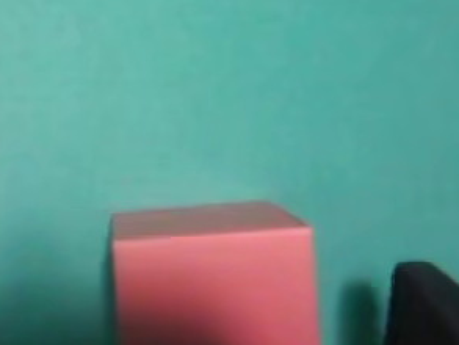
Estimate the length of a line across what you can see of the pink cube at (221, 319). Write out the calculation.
Actual span ≈ 3.0 cm
Opposite edges: (118, 327), (317, 312)
Span in pixels = √((317 − 118)² + (327 − 312)²) = 200 px
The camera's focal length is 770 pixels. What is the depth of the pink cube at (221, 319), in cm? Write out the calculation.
Distance from the camera = focal length × actual span ÷ span in pixels = 770 × 3.0 ÷ 200 = 11.6 cm
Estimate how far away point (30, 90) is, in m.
0.144
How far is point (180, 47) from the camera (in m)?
0.146
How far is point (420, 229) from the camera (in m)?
0.150
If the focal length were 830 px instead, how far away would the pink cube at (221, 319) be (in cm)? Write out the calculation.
Distance from the camera = focal length × actual span ÷ span in pixels = 830 × 3.0 ÷ 200 = 12.4 cm
